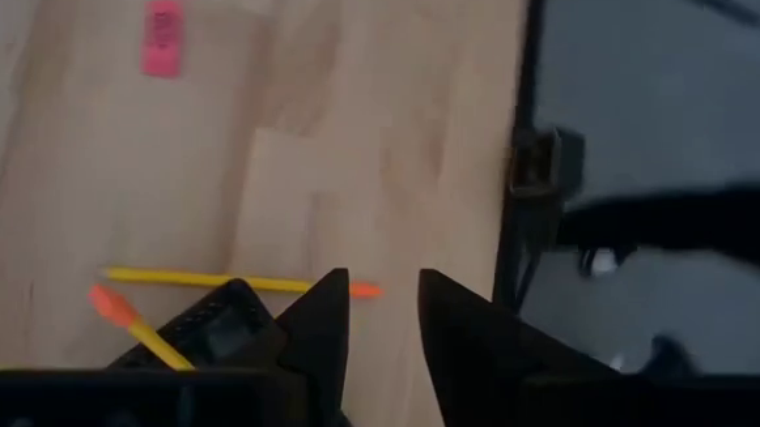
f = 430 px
If grasping right here misses the long yellow pencil at <114, 307>, was the gripper too far to the left or right in the camera view?
right
Is the gripper's left side, from the camera's view, the side facing the long yellow pencil at <114, 307>?
yes
To get the small pink block eraser at <162, 15> centred in the shot as soon as possible, should the camera turn left or right?
left
Is a leftward sweep from the image centre the one that risks meeting the small pink block eraser at <162, 15>?
yes
